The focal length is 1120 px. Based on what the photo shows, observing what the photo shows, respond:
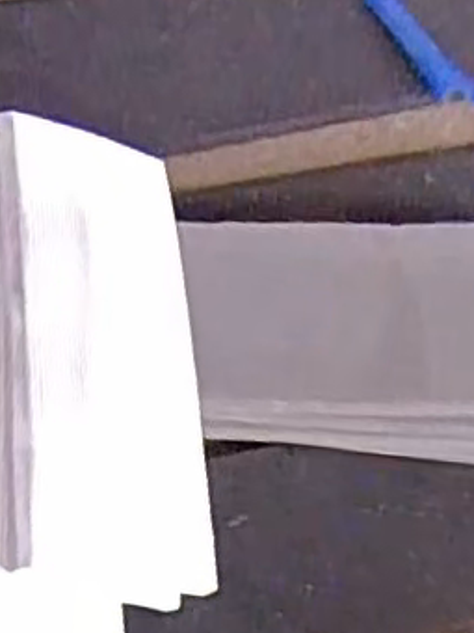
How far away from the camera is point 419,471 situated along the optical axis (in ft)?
2.303

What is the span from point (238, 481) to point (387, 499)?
0.302ft

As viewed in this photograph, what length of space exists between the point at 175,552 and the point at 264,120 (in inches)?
14.52

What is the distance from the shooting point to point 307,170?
0.830 m

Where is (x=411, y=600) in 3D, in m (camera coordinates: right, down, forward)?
(0.103, 0.168, 0.666)

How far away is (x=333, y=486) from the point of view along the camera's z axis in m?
0.688

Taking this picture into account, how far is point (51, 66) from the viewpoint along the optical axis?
2.764ft

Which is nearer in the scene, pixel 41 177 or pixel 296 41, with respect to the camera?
pixel 41 177

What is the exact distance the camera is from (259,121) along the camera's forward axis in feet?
2.761

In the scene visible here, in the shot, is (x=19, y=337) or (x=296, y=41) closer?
(x=19, y=337)

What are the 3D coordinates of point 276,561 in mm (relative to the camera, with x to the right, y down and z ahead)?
(23, 146, 662)

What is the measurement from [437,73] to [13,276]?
395 millimetres

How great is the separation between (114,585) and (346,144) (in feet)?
1.323

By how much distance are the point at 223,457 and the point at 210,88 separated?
307 millimetres

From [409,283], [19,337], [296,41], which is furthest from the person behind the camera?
[296,41]

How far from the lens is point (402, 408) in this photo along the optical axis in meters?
0.677

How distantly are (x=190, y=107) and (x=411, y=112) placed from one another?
0.162 metres

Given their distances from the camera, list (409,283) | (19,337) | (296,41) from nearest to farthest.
(19,337)
(409,283)
(296,41)

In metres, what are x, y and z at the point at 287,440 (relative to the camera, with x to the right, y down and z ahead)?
(0.030, 0.076, 0.683)

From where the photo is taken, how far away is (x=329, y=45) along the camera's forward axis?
0.870 metres

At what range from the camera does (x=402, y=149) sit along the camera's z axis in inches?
33.06

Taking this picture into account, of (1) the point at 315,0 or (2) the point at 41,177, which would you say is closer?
(2) the point at 41,177

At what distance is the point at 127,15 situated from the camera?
86.8 cm
